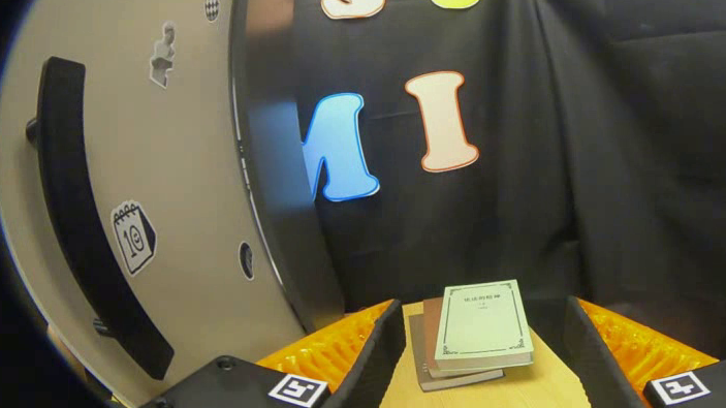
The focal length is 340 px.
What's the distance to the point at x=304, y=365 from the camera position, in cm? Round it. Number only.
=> 11
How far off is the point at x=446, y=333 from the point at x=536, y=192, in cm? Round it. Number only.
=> 49
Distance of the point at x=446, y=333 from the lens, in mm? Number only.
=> 594
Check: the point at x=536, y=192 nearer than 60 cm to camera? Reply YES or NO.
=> NO.
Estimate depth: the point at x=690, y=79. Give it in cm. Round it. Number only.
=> 37
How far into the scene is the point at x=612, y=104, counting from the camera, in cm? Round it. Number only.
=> 57
